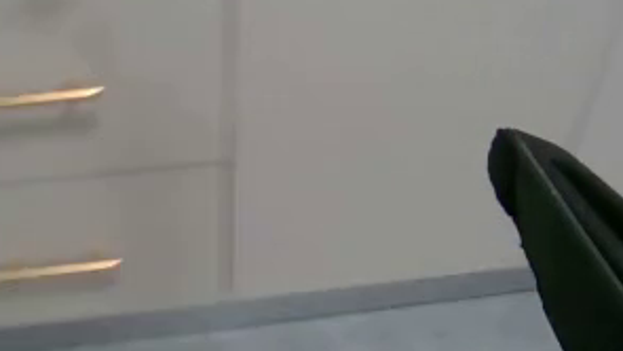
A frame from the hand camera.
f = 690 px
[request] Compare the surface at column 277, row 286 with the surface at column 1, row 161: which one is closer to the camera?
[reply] surface at column 1, row 161
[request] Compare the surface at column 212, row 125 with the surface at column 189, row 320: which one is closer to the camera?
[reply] surface at column 212, row 125
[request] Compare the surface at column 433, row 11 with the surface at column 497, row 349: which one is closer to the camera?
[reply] surface at column 433, row 11
